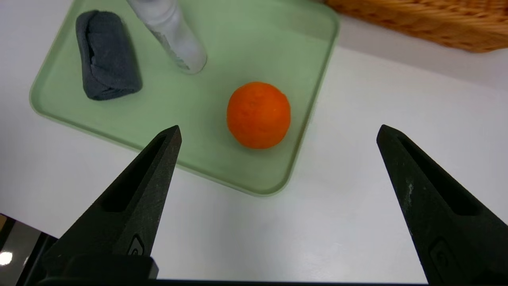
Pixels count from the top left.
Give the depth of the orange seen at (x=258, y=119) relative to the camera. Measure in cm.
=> It's about 26.4 cm away.
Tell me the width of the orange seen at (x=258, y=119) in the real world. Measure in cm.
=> 6.8 cm, roughly.
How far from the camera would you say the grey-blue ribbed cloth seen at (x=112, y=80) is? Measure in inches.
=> The depth is 12.4 in.
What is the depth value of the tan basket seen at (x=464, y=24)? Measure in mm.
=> 254 mm, roughly.
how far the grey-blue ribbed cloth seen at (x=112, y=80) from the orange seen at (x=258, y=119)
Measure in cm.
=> They're about 19.3 cm apart.
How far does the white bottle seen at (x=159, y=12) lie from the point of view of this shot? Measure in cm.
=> That's 23.9 cm.
